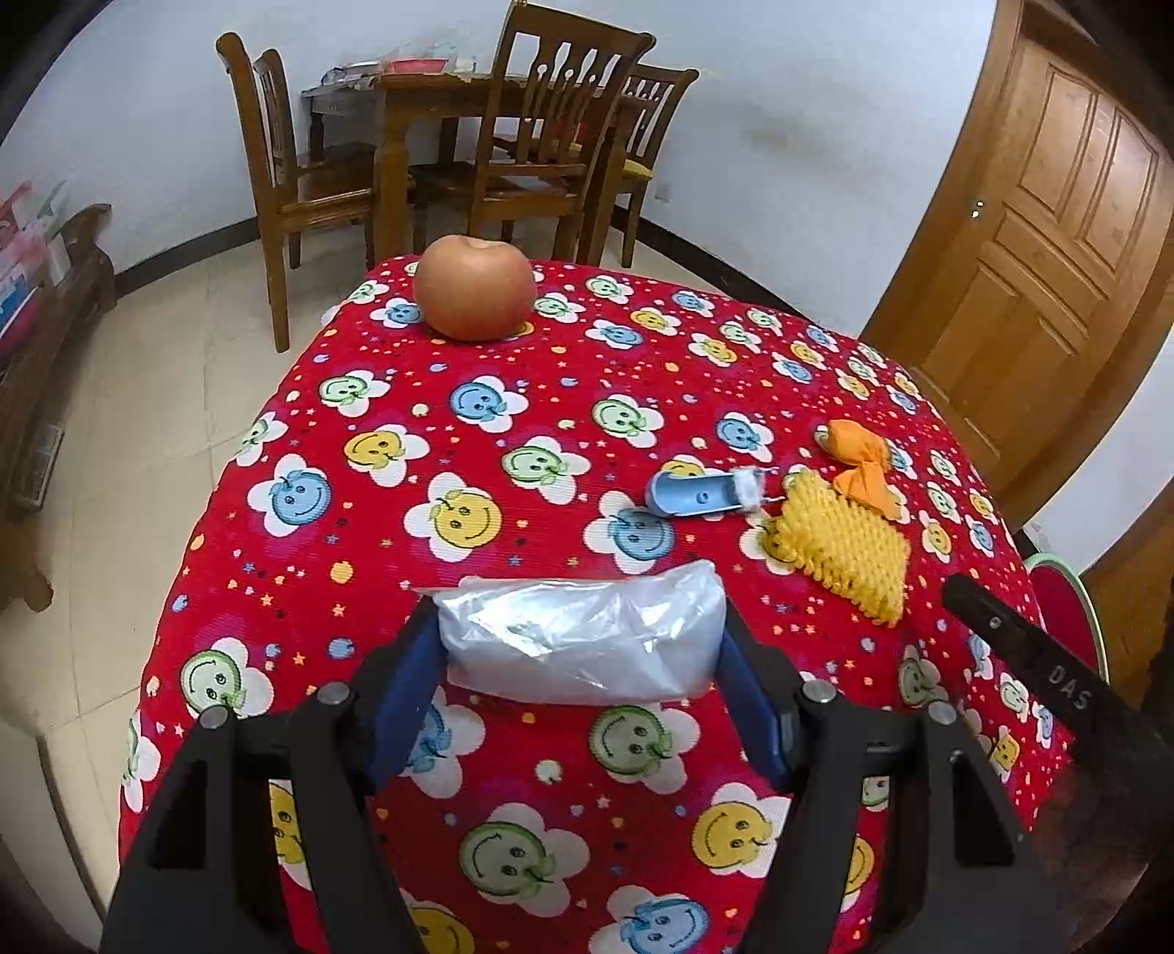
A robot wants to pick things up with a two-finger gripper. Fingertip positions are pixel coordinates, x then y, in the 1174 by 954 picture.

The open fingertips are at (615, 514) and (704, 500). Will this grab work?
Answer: No

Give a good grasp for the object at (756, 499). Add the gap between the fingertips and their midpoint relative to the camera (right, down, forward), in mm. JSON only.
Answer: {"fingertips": [[643, 461], [684, 558]], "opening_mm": 54, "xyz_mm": [35, 9, 195]}

